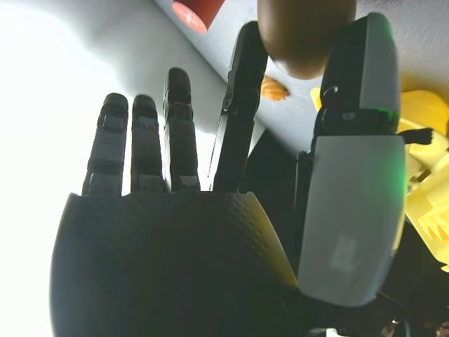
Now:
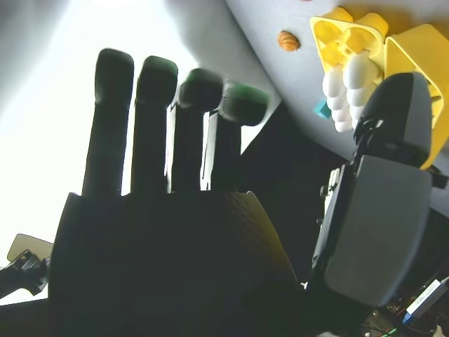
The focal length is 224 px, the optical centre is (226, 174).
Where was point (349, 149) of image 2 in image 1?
hidden
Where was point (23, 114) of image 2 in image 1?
out of view
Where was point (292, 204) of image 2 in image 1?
[287, 239]
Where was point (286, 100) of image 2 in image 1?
[272, 130]
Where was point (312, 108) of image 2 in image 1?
[304, 144]
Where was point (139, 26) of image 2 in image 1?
[53, 83]
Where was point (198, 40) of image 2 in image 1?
[148, 86]
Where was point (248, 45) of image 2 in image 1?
[219, 79]
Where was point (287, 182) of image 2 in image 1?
[280, 215]
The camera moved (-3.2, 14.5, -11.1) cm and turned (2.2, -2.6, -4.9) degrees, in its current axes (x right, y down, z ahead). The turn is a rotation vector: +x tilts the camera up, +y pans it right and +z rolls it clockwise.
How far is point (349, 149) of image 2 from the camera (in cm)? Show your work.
Match in image 1: hidden, so can't triangulate
Estimated depth ≈ 66.9 cm
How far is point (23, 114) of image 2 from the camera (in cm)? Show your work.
Match in image 1: out of view, so can't triangulate
Estimated depth ≈ 36.2 cm
